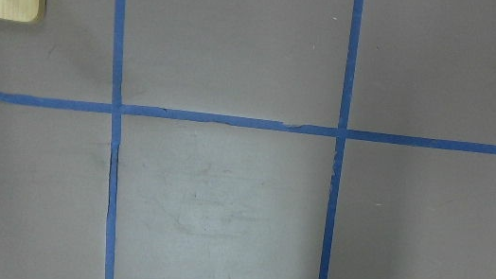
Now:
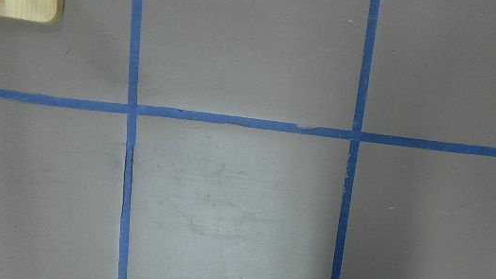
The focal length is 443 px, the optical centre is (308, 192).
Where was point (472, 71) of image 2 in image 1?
[456, 67]
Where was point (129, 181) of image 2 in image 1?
[114, 181]
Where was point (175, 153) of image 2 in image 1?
[161, 153]
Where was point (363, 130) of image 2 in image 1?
[348, 127]
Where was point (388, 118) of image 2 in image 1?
[374, 115]
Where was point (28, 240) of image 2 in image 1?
[13, 242]
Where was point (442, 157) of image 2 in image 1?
[428, 153]
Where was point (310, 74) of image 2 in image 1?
[294, 72]
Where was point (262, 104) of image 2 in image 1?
[247, 102]
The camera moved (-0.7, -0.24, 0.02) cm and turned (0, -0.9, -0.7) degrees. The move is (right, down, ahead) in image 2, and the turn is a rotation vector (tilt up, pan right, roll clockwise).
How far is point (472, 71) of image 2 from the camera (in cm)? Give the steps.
Same point in image 1: (456, 67)
Lens distortion: small
With the camera's turn undone = (456, 67) rotated by (0, 0.9, 0.7) degrees = (465, 68)
Shift in x = 465 - 472 = -7 px, too small to triangulate
Depth: about 46.3 cm
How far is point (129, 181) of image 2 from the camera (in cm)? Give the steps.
Same point in image 1: (114, 181)
Lens distortion: small
With the camera's turn undone = (114, 181) rotated by (0, 0.9, 0.7) degrees = (122, 179)
Shift in x = 122 - 129 = -7 px, too small to triangulate
Depth: about 48.2 cm
